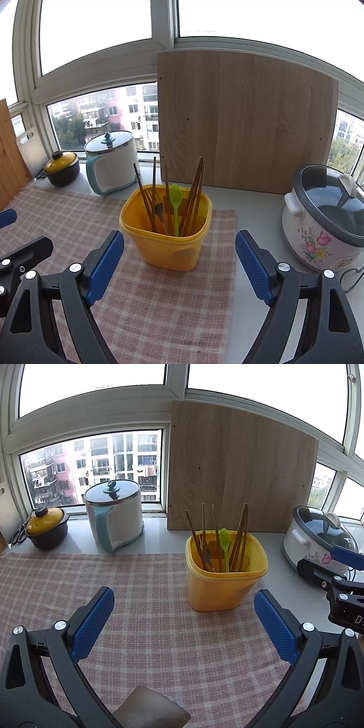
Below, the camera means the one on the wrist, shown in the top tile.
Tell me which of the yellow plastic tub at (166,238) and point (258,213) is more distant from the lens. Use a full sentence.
Of the two, the yellow plastic tub at (166,238) and point (258,213), the farther is point (258,213).

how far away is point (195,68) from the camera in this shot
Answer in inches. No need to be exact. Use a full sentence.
Point (195,68) has a depth from the camera of 15 in.

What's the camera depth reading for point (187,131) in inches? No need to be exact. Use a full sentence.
The camera is separated from point (187,131) by 19 in.

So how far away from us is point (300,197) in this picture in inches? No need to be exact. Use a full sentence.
The scene depth at point (300,197) is 11 in.

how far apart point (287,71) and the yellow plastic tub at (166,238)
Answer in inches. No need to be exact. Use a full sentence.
Measured point to point, point (287,71) and the yellow plastic tub at (166,238) are 20 in apart.

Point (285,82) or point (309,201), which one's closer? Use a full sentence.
Depth-wise, of point (309,201) and point (285,82), the nearer is point (309,201).

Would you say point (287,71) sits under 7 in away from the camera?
no

